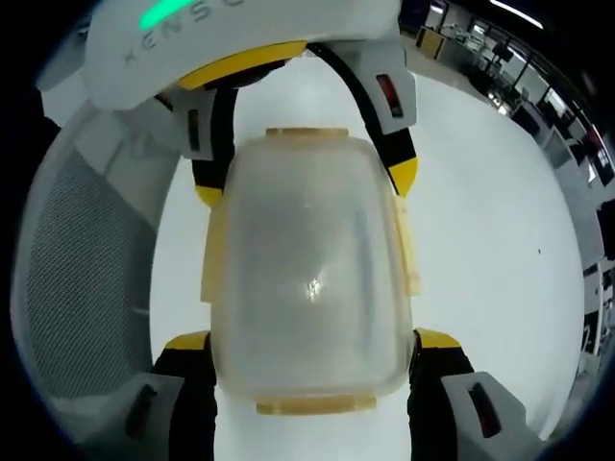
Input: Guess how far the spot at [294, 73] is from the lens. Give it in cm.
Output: ~30.4 cm
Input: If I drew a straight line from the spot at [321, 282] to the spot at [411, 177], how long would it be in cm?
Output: ~8.2 cm
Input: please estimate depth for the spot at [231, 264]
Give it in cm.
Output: ~11.0 cm
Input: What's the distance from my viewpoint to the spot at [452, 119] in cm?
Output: ~28.6 cm
